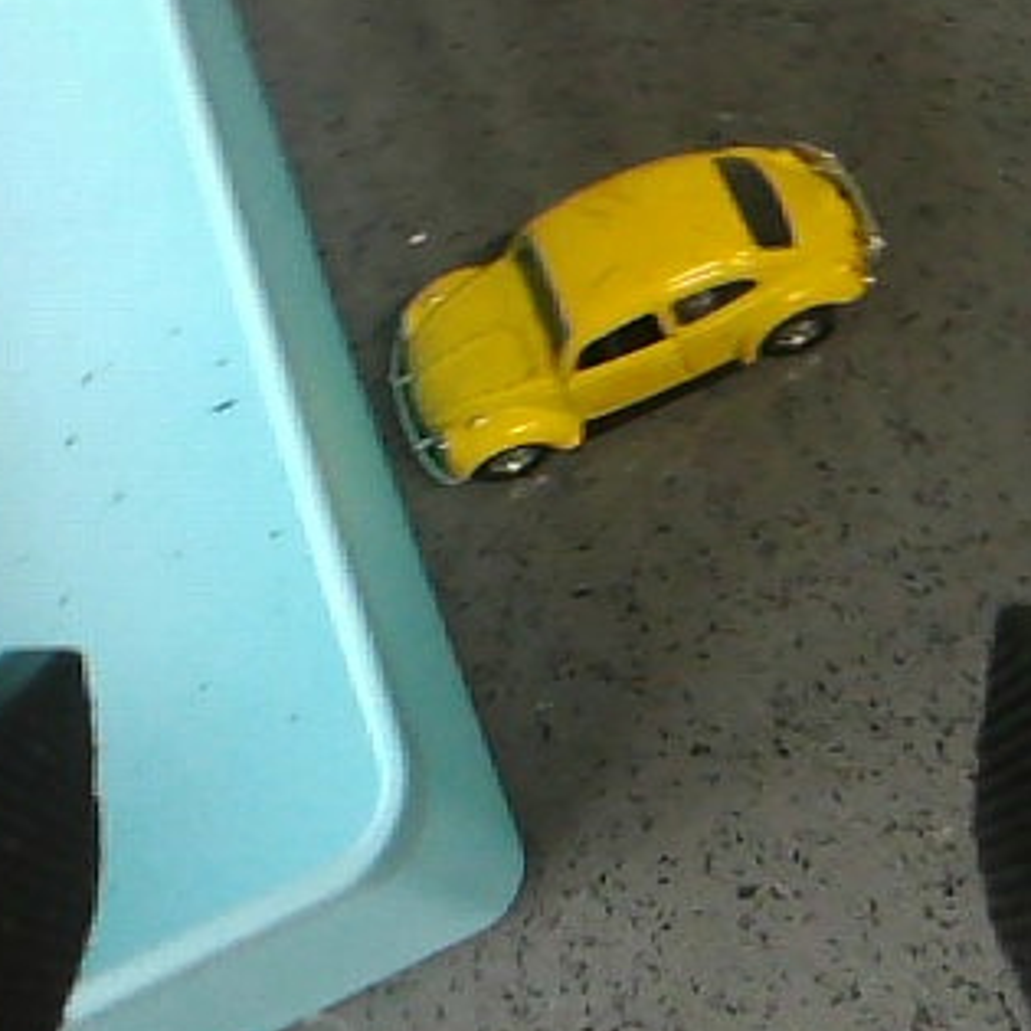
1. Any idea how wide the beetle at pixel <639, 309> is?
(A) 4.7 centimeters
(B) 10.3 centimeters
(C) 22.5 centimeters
(A)
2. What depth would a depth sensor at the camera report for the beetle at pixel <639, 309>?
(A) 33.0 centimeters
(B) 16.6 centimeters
(A)
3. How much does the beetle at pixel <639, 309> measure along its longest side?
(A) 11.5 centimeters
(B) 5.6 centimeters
(A)
